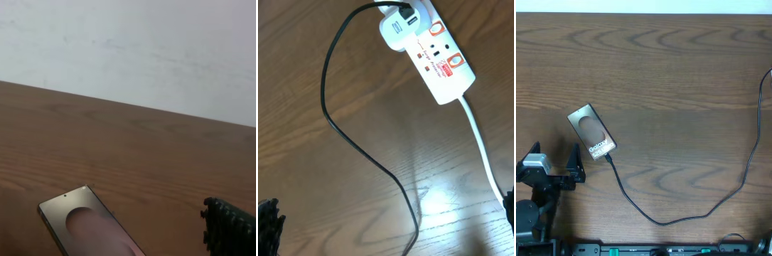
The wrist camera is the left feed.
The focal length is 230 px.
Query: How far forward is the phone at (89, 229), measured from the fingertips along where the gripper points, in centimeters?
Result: 11.9 centimeters
